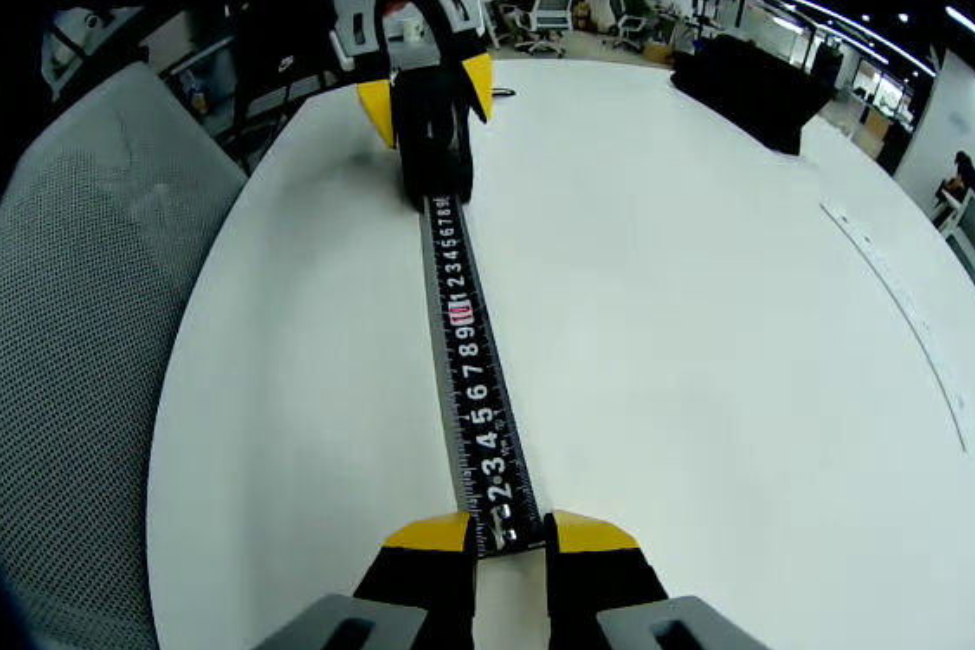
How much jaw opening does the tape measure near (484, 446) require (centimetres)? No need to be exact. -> 3
